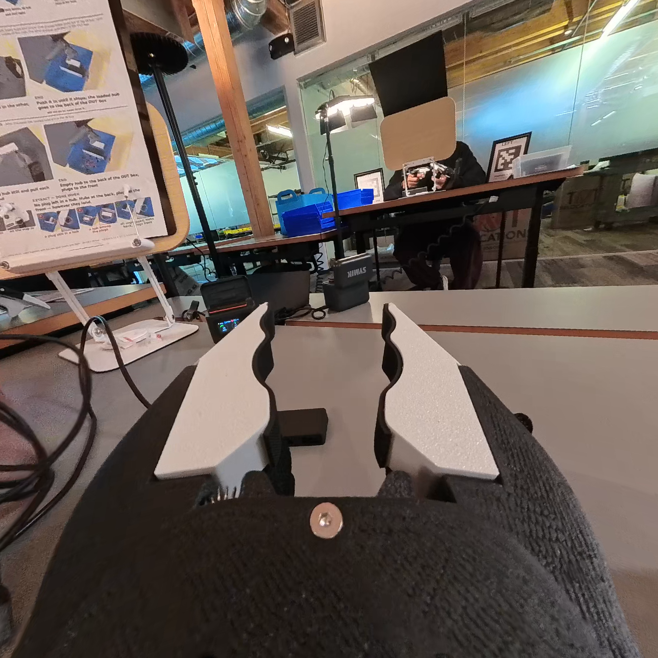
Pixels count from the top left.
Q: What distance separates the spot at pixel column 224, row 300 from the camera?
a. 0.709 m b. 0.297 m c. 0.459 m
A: c. 0.459 m
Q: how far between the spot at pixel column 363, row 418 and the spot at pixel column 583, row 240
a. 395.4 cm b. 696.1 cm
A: a. 395.4 cm
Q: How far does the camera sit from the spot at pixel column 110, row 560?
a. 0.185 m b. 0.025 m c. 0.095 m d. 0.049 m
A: d. 0.049 m
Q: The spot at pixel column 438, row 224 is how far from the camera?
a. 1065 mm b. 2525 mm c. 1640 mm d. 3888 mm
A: c. 1640 mm
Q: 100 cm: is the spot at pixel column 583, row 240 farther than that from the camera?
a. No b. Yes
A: b. Yes
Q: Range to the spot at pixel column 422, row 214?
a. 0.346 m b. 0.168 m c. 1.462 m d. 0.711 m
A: c. 1.462 m
